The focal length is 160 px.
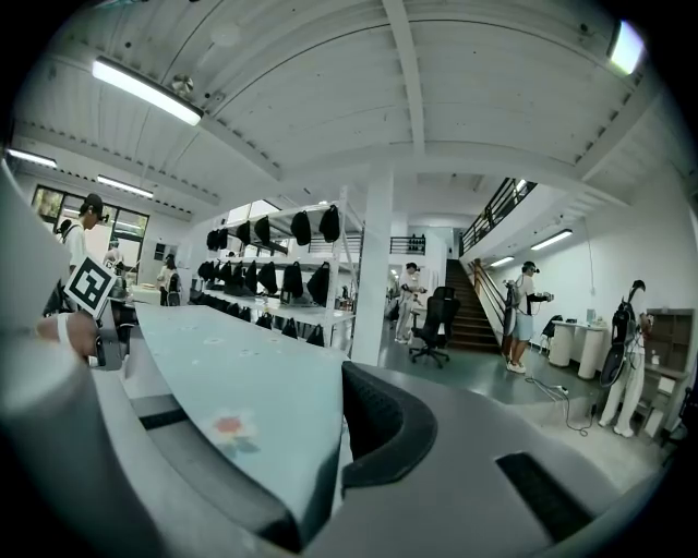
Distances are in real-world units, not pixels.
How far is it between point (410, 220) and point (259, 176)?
5.998m

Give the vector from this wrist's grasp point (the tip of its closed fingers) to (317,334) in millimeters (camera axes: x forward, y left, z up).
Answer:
(927, 175, -287)

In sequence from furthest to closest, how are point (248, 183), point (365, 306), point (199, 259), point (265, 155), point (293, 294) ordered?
point (199, 259)
point (248, 183)
point (265, 155)
point (365, 306)
point (293, 294)

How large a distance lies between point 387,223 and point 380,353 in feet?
6.398

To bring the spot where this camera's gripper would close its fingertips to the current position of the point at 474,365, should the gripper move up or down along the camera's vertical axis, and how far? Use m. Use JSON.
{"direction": "down", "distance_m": 1.206}

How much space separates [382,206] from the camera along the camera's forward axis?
1484 mm

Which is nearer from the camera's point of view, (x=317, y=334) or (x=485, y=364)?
(x=317, y=334)

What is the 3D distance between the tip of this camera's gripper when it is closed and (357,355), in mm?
1476

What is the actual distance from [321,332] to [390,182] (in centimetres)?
156.6

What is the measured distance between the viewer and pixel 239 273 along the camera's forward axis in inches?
55.50

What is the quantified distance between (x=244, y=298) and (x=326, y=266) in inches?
44.31

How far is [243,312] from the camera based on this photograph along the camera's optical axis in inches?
51.29

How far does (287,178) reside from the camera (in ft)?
6.488

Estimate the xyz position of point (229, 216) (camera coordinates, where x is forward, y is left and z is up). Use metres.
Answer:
(4.195, 3.507, 1.968)

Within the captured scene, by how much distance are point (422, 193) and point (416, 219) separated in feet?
3.744

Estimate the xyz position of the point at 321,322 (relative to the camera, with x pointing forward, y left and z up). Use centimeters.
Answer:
(107.2, 16.5, -26.9)

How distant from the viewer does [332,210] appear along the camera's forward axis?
1.055m

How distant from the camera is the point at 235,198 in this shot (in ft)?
8.356

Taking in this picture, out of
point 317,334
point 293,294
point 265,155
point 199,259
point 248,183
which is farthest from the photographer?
point 199,259

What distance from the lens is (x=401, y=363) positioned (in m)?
2.108

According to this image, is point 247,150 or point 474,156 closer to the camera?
point 474,156

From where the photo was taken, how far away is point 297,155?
5.707 feet

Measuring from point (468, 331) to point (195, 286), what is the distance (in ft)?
22.283

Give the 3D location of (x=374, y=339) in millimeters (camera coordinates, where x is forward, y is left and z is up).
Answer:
(1429, -256, -522)

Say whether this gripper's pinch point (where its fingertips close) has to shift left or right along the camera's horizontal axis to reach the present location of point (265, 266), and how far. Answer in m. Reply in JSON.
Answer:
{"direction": "left", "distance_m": 0.627}

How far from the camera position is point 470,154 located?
115.1cm

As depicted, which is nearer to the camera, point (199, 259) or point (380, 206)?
point (380, 206)
